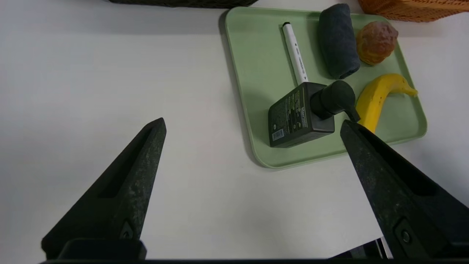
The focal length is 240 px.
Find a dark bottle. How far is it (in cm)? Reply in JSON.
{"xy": [302, 113], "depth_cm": 27.5}
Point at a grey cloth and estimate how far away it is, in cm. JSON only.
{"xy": [336, 35], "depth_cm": 39.8}
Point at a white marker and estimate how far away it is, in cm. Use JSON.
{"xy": [290, 39], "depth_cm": 39.8}
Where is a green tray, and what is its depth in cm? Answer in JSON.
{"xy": [259, 53], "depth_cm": 38.8}
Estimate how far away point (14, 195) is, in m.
0.25
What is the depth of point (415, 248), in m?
0.07
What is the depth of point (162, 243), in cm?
27.9
